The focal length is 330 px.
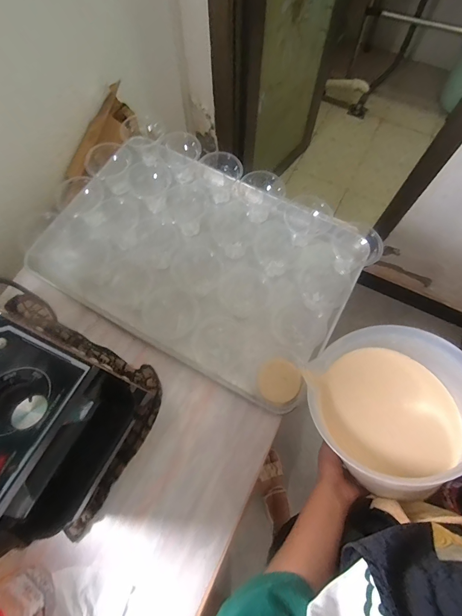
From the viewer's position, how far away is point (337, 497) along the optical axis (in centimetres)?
46.8

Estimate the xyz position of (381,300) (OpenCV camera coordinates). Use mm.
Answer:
(674, -32, 1474)

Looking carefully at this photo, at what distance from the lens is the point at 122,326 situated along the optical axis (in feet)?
2.081

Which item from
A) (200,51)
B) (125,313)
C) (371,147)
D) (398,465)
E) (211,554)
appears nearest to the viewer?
(398,465)

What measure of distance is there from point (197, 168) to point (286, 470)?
3.480ft

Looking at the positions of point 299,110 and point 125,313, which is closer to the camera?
point 125,313

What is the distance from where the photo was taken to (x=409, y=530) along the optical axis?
0.314 meters

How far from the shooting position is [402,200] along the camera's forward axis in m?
1.092

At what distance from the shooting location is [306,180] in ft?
6.092

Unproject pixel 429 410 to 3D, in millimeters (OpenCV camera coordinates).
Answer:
(267, 138, 443)

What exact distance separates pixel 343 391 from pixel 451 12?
2181 millimetres

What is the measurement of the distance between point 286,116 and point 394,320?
1.054 metres

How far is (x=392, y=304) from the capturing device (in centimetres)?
147.2

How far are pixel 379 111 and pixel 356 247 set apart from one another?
70.45 inches

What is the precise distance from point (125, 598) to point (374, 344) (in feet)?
1.712

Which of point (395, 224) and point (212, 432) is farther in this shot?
point (395, 224)

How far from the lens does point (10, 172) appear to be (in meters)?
0.669

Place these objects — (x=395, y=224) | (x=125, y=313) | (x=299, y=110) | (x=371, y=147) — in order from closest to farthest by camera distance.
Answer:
(x=125, y=313)
(x=395, y=224)
(x=299, y=110)
(x=371, y=147)

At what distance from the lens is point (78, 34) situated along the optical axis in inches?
27.60

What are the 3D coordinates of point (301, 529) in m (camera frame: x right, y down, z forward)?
(0.095, 0.299, 0.444)

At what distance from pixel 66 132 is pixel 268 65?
0.737 m

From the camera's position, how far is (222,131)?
3.911 ft

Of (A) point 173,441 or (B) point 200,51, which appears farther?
(B) point 200,51
